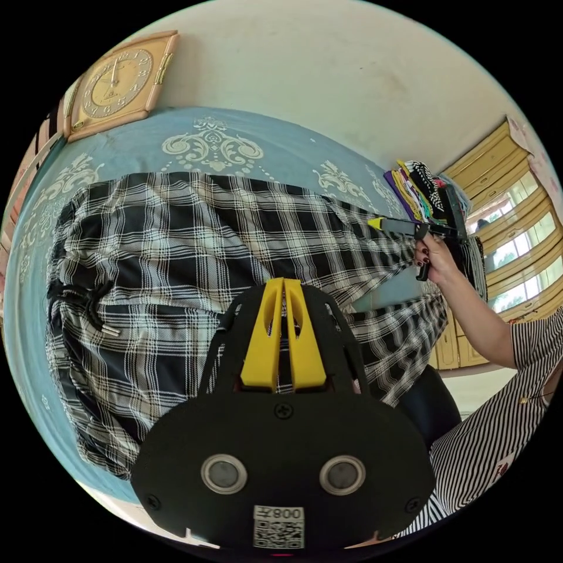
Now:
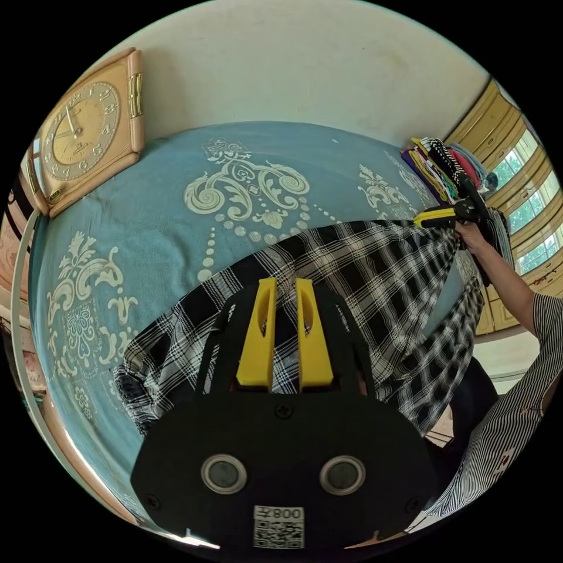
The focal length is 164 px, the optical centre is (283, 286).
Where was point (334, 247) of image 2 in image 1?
[261, 194]
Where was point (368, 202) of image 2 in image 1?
[318, 181]
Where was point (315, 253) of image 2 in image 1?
[239, 191]
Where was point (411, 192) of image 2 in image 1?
[379, 198]
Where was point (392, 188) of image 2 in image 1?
[355, 185]
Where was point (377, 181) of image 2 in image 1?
[339, 175]
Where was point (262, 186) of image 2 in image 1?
[222, 147]
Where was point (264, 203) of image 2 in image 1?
[217, 156]
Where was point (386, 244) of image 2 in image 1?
[322, 211]
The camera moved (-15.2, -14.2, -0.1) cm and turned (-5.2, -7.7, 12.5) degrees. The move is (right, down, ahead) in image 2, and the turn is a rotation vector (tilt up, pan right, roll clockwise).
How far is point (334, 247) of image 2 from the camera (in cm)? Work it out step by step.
In image 1: (261, 194)
Lens distortion: too large to triangulate
Estimated depth ≈ 30.5 cm
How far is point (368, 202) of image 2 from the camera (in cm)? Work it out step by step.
In image 1: (318, 181)
Lens distortion: too large to triangulate
Estimated depth ≈ 39.5 cm
